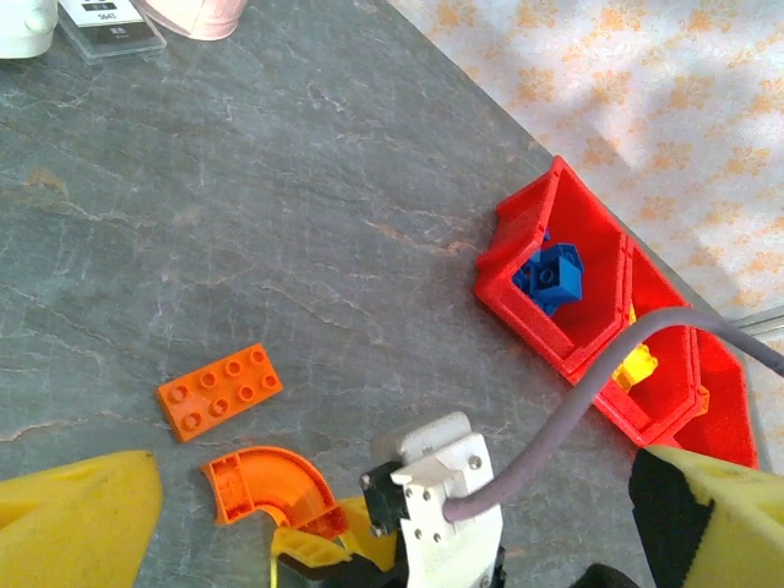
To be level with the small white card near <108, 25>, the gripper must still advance 281 millimetres.
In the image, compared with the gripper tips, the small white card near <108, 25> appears higher.
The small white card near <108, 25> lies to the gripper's left.
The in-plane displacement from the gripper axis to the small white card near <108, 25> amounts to 185 millimetres left and 95 millimetres up.
